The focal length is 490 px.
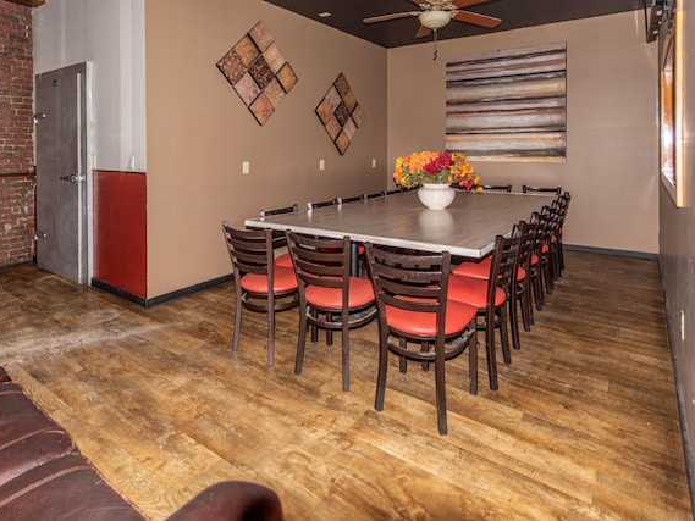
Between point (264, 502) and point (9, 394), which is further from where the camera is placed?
point (9, 394)

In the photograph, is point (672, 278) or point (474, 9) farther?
point (474, 9)

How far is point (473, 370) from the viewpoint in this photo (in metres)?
2.51

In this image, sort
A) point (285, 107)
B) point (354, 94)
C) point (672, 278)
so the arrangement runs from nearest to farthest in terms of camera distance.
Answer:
point (672, 278) < point (285, 107) < point (354, 94)

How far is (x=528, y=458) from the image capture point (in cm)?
199

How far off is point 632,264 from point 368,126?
3.67 m

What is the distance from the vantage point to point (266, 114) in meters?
4.97

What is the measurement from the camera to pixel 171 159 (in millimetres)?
4064

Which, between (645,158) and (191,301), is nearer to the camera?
(191,301)

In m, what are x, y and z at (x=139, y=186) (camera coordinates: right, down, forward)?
(-1.69, -0.61, 3.94)

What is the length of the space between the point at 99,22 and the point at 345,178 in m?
3.23

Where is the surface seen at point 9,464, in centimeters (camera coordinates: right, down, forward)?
(-82, 49, 116)

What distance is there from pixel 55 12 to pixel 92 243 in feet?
7.46

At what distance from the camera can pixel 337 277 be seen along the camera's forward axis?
2691 millimetres

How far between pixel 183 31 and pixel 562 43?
439 cm

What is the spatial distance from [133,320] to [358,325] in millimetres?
1980

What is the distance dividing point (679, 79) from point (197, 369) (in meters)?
2.75

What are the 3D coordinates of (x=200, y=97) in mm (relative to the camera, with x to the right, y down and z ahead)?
(-1286, -1434, 4252)

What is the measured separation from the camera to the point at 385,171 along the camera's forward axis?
730 centimetres

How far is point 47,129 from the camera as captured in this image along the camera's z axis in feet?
15.6

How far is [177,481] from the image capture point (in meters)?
1.82

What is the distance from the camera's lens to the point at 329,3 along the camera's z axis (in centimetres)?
494

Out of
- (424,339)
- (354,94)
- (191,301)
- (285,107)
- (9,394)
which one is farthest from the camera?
(354,94)
